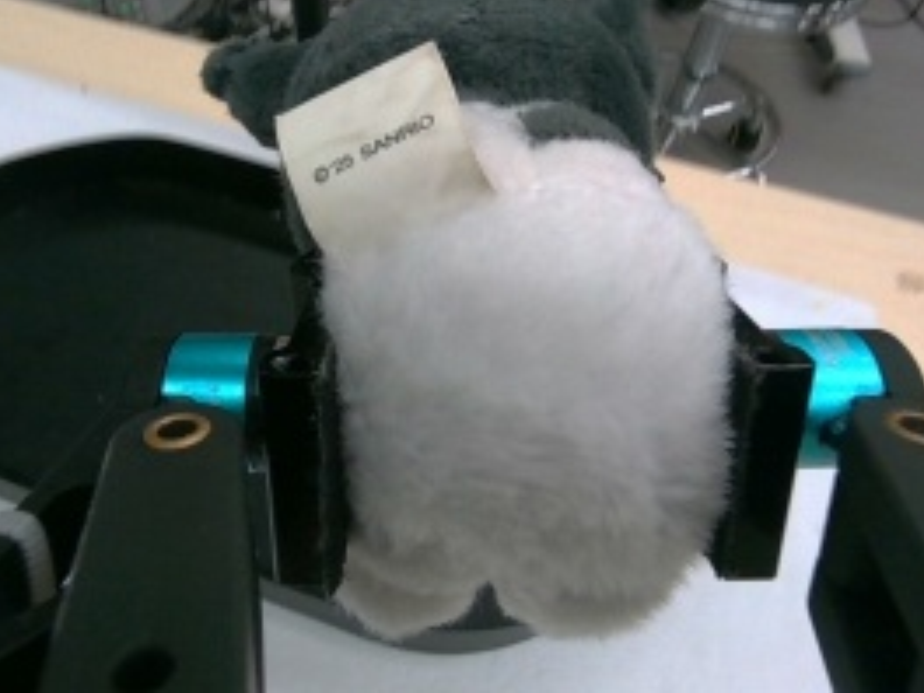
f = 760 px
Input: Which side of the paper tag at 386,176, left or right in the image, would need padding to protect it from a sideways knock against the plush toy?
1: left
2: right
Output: 2
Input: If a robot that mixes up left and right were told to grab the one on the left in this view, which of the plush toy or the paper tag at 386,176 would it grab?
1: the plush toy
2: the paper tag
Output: 1
